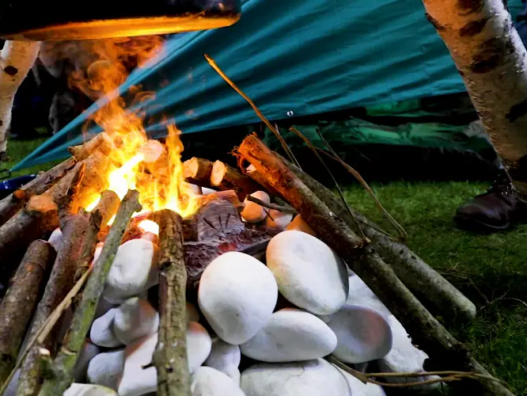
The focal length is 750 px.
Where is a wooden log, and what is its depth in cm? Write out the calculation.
Location: (400, 260)
Edges: (278, 155), (472, 320)
Size in the image = √((472 - 278)² + (320 - 155)²) = 255 px
Real size ≈ 47.7 cm
Depth = focal length × real size / size in the image = 750 × 47.7 / 255 = 140.3 cm
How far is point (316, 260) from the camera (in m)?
1.321
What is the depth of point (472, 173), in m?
2.553
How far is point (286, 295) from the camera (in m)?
1.288
